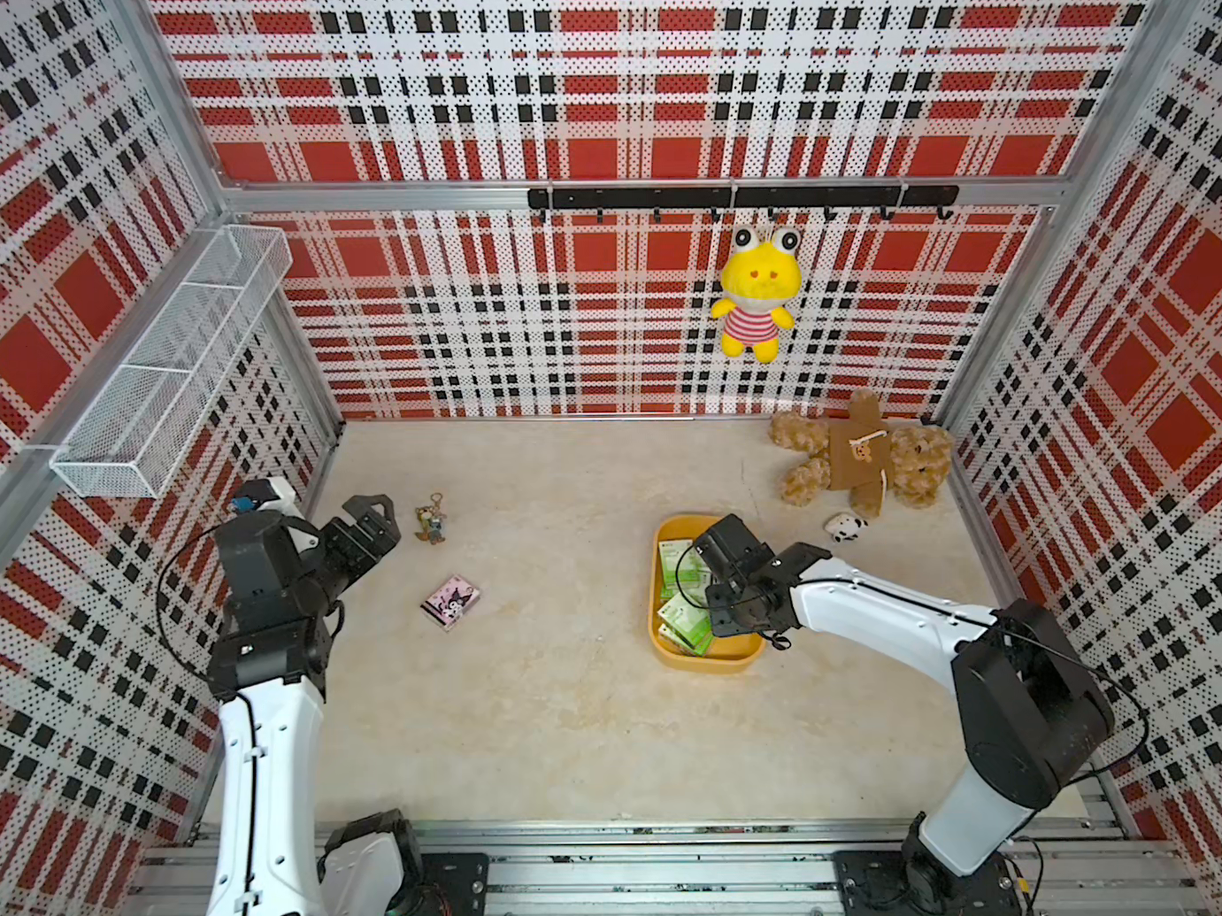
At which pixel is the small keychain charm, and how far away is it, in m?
(432, 527), 1.070 m
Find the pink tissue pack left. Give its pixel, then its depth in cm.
(455, 597), 97.2 cm
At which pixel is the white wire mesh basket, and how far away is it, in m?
(130, 435), 0.704 m
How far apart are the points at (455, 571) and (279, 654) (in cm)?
50.1
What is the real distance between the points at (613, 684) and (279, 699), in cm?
50.3
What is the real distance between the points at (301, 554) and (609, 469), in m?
0.60
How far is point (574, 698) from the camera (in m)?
0.90
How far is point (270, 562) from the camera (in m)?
0.55
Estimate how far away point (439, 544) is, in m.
1.07
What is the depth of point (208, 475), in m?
0.91
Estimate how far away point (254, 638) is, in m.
0.54
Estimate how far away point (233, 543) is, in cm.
54.3
